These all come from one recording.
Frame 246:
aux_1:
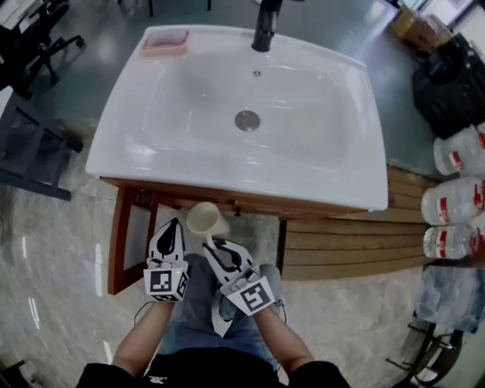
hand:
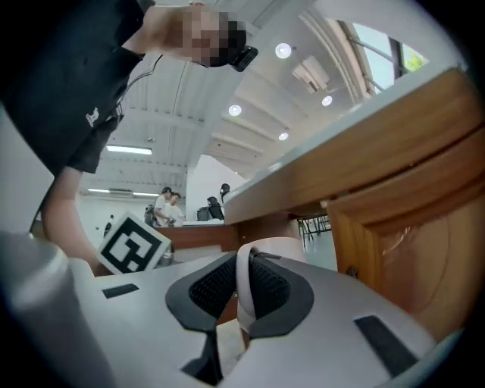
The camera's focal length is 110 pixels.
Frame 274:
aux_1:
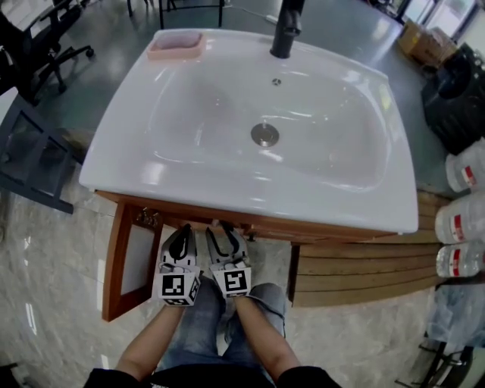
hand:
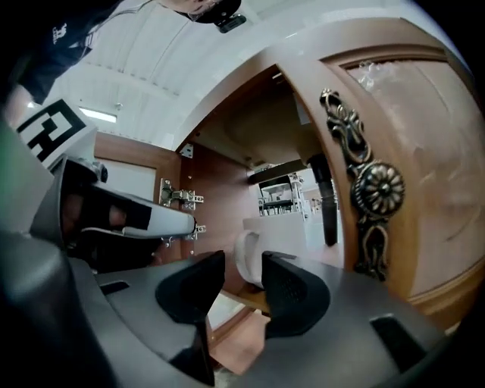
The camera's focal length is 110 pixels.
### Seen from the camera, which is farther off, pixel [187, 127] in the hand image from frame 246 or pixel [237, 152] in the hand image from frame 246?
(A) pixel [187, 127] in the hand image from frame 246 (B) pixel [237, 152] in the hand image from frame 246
(B) pixel [237, 152] in the hand image from frame 246

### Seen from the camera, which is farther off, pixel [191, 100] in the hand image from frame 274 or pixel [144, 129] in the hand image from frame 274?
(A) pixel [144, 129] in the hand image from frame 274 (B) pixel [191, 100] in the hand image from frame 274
(A) pixel [144, 129] in the hand image from frame 274

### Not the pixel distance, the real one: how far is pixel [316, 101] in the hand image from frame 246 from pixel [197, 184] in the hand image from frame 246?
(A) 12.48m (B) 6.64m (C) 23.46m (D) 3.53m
(B) 6.64m

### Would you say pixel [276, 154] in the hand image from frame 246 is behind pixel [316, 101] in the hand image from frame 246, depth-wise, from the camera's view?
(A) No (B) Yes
(B) Yes

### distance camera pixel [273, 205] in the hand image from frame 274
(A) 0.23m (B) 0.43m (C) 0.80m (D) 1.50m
(D) 1.50m

